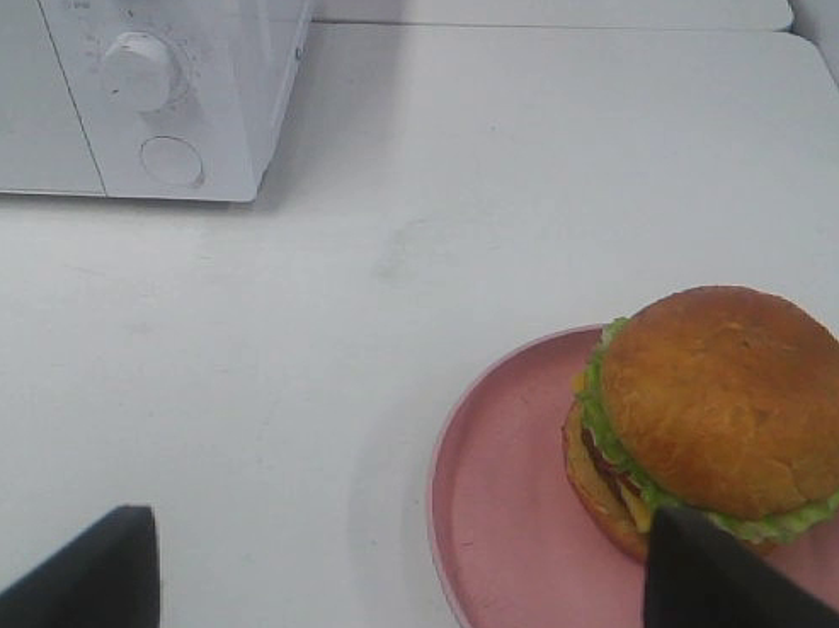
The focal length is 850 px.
The estimated width of the button near x=172, y=162 is 0.03 meters.
The picture puts the microwave near x=104, y=82 at a depth of 0.44 meters.
